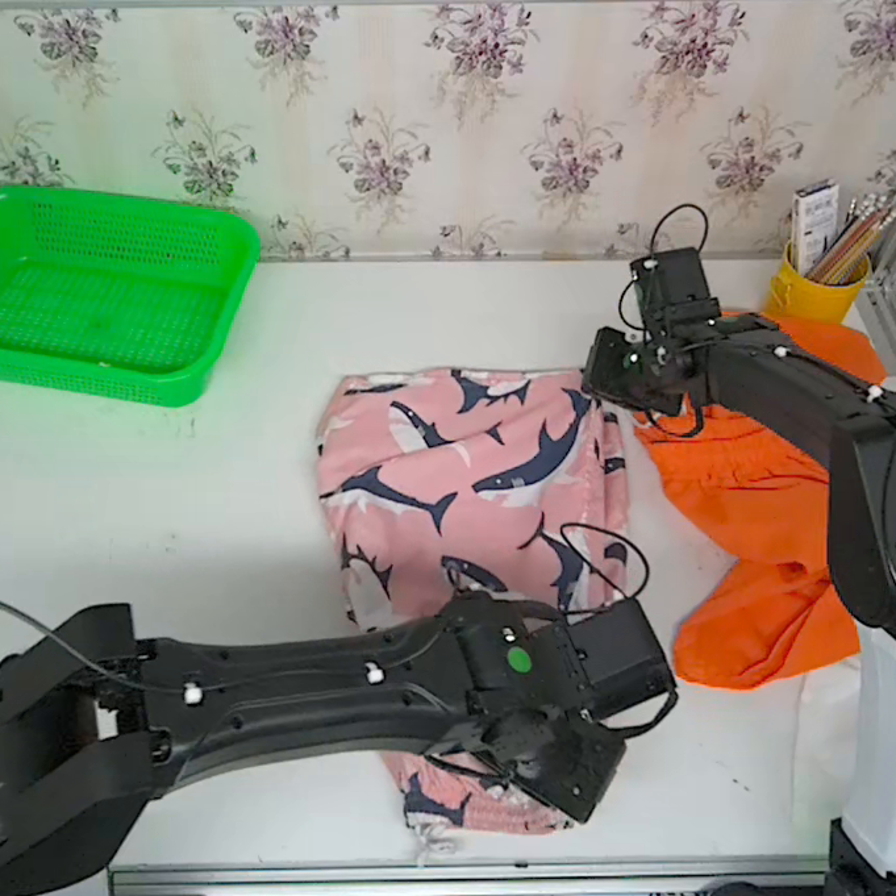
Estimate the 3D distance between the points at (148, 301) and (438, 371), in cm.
37.8
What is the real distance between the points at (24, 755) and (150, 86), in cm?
81.0
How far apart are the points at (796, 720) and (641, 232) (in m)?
0.626
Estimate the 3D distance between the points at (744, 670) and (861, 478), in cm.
38.5
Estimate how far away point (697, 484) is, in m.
0.995
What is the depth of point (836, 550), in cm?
60.1
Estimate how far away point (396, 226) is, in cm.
123.9
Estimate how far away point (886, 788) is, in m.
0.630
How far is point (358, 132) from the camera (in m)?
1.141
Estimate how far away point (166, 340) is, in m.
1.142
